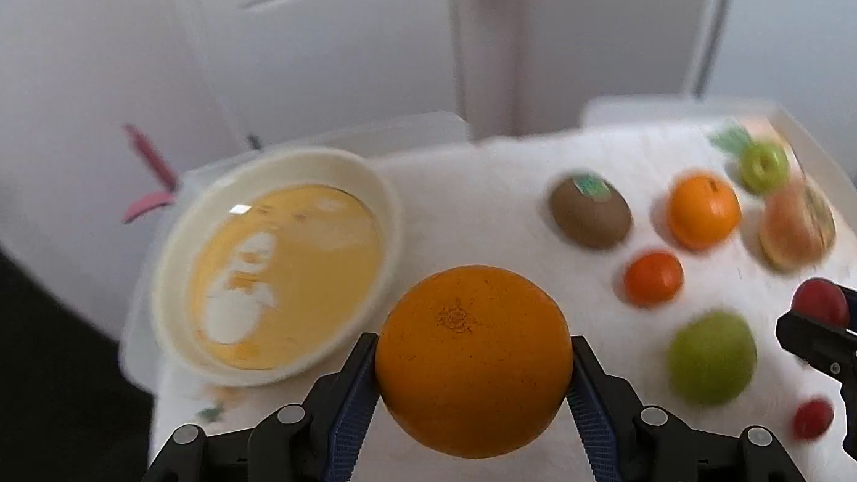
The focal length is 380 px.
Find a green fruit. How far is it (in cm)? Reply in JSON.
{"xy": [714, 353], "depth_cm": 15.6}
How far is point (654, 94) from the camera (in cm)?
45.8
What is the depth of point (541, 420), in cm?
9.0
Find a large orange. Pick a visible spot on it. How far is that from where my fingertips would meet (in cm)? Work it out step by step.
Where the fingertips would meet: at (473, 344), depth ≈ 13.1 cm
Large orange: at (475, 351), depth ≈ 8.7 cm
Forward = object depth - fingertip depth = 8.7 - 13.1 = -4.4 cm
Right of the fingertips ≈ 0.0 cm
Down from the fingertips ≈ -1.0 cm
Distance = √(forward² + right² + down²) = √((-4.4)² + 0.0² + (-1.0)²) = 4.5 cm
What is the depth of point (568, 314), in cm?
22.5
